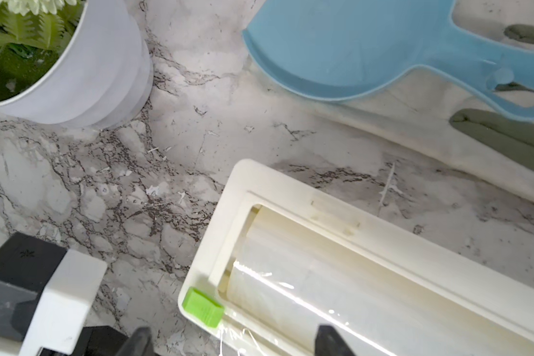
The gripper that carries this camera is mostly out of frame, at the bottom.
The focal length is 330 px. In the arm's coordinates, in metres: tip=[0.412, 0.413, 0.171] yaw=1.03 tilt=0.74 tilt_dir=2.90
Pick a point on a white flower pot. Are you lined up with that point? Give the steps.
White flower pot: at (95, 88)
Where the gripper would land if it went straight down: (267, 302)
Gap right in the picture ~ -0.115 m
Gap up in the picture ~ 0.127 m
Picture right, in the arm's axes = (cos(yaw), sin(yaw)) = (cos(1.03), sin(1.03)) = (0.515, 0.857)
Picture up, in the arm's axes = (-sin(yaw), cos(yaw)) = (-0.857, 0.515)
Move = gap right * picture right + gap up * picture up = -0.115 * (0.515, 0.857) + 0.127 * (-0.857, 0.515) = (-0.168, -0.033) m
Goal = tip + move = (0.412, 0.413) + (-0.168, -0.033) = (0.244, 0.380) m
Length of the move = sqrt((-0.168)**2 + (-0.033)**2) = 0.171 m
Lined up (within 0.02 m)? 0.171 >= 0.02, so no
